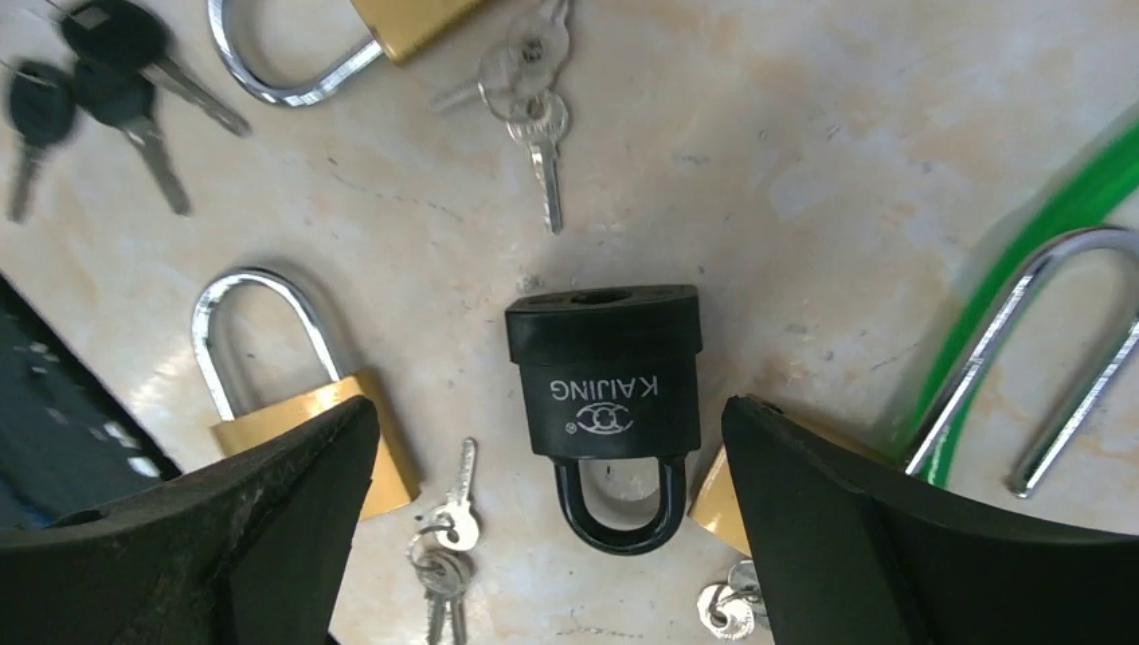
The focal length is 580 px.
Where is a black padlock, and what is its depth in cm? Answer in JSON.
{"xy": [606, 343], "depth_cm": 16.3}
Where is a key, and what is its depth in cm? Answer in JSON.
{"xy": [116, 34], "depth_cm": 19.0}
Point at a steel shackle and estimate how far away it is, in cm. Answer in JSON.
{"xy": [266, 278], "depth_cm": 20.0}
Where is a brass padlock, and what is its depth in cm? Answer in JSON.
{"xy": [243, 430], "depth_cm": 20.7}
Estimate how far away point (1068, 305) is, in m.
0.165
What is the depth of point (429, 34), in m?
0.170
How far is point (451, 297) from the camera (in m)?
0.199
